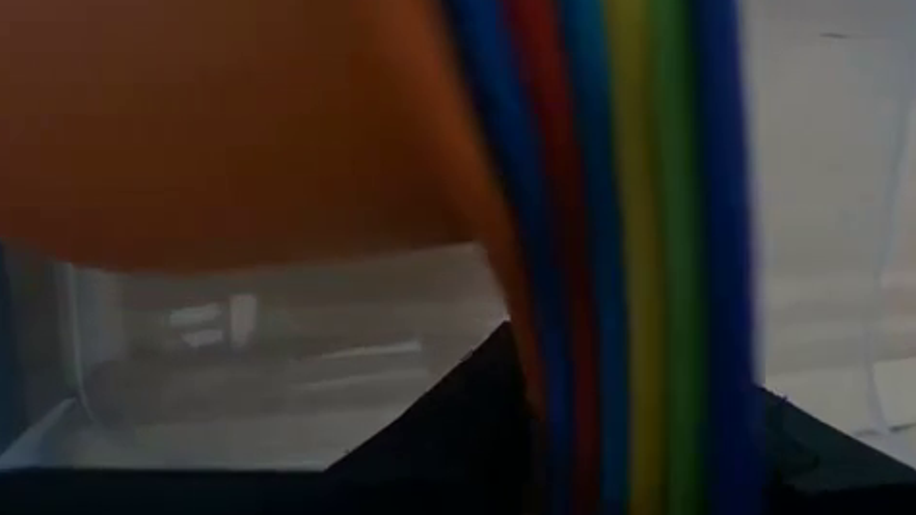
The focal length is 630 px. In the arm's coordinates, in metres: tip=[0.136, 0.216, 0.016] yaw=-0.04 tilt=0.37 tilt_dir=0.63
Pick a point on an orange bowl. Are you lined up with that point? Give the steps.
Orange bowl: at (170, 72)
Where the gripper would land: (541, 319)
Error right in the picture ~ -0.069 m
Error up in the picture ~ 0.050 m
Picture right, in the arm's axes = (cos(yaw), sin(yaw)) = (cos(-0.04), sin(-0.04)) = (0.999, -0.040)
Picture up, in the arm's axes = (-sin(yaw), cos(yaw)) = (0.040, 0.999)
Move = error right * picture right + error up * picture up = -0.069 * (0.999, -0.040) + 0.050 * (0.040, 0.999) = (-0.067, 0.053) m
Goal = tip + move = (0.136, 0.216) + (-0.067, 0.053) = (0.069, 0.269) m
Length of the move = sqrt((-0.067)**2 + 0.053**2) = 0.085 m
Lined up (within 0.02 m)? 0.085 >= 0.02, so no
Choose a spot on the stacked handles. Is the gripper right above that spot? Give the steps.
Stacked handles: at (631, 284)
Where the gripper would land: (541, 319)
Error right in the picture ~ -0.007 m, after correcting for the viewing angle (in raw pixels, the point is right of the landing spot)
Error up in the picture ~ 0.019 m
Picture right, in the arm's axes = (cos(yaw), sin(yaw)) = (cos(-0.04), sin(-0.04)) = (0.999, -0.040)
Picture up, in the arm's axes = (-sin(yaw), cos(yaw)) = (0.040, 0.999)
Move = error right * picture right + error up * picture up = -0.007 * (0.999, -0.040) + 0.019 * (0.040, 0.999) = (-0.006, 0.019) m
Goal = tip + move = (0.136, 0.216) + (-0.006, 0.019) = (0.130, 0.235) m
Length of the move = sqrt((-0.006)**2 + 0.019**2) = 0.01992 m
Lined up (within 0.02 m)? 0.01992 < 0.02, so yes
